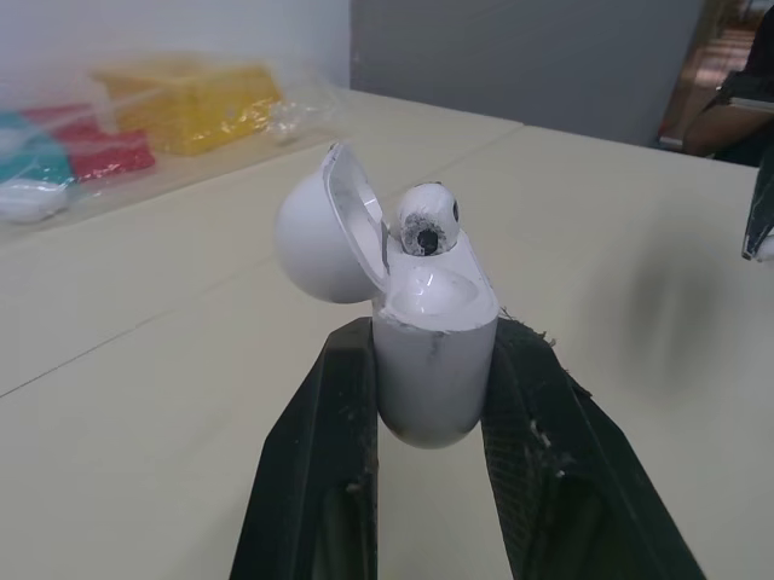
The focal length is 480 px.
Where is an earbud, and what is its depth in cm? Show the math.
Pixel: (428, 210)
Opposite edges: (428, 184), (428, 255)
Span in the image = 255 − 184 = 71 px
Real span ≈ 1.2 cm
Distance from the camera = focal length × real span / span in the image = 480 × 1.2 / 71 = 8.1 cm
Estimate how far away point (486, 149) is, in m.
0.560
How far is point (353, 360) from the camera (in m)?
0.072
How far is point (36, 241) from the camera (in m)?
0.346
